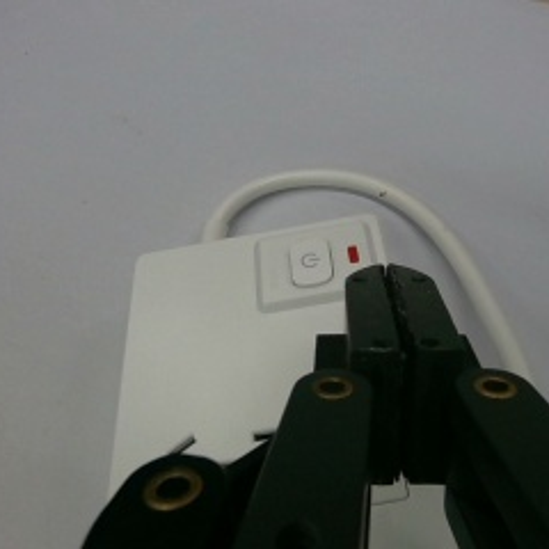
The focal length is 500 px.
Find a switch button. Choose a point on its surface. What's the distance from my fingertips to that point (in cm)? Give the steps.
Where the fingertips would meet: pixel (381, 303), depth ≈ 11.2 cm
Switch button: pixel (312, 261), depth ≈ 15.8 cm
Forward = object depth - fingertip depth = 15.8 - 11.2 = 4.6 cm
Right of the fingertips ≈ -1.8 cm
Down from the fingertips ≈ -1.0 cm
Total distance = sqrt(forward^2 + right^2 + down^2) = sqrt(4.6^2 + (-1.8)^2 + (-1.0)^2) = 5.0 cm
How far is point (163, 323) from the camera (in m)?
0.15
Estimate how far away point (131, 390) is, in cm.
14.3
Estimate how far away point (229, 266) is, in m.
0.16
